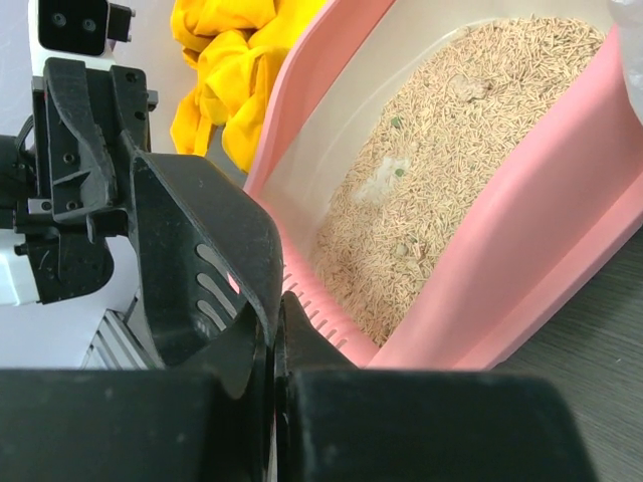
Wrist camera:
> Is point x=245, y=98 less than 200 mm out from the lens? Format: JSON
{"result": false}
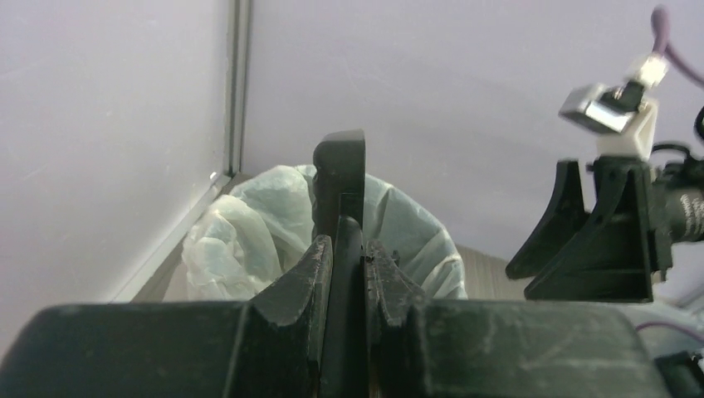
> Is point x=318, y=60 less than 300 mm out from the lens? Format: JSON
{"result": false}
